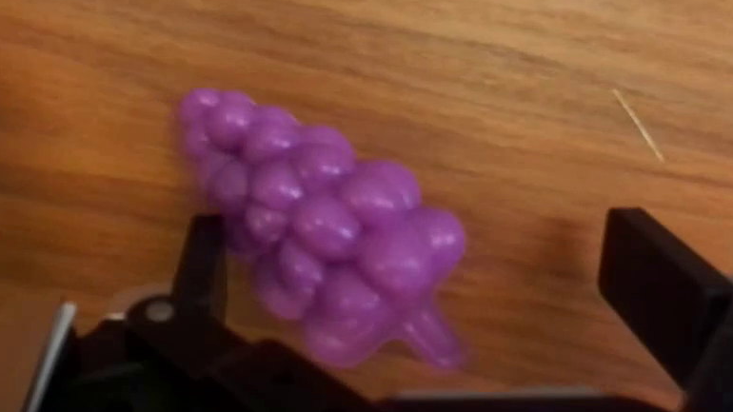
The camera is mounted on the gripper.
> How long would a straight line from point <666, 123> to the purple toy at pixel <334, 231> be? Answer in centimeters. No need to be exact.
They're about 9 cm apart.
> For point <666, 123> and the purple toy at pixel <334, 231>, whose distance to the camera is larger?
point <666, 123>
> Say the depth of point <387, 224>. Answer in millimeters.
It's 159 mm away.
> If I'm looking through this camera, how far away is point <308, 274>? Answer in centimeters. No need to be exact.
It's 16 cm away.
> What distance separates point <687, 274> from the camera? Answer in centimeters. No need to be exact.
Its depth is about 13 cm.
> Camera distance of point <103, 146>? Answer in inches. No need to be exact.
Roughly 7 in.
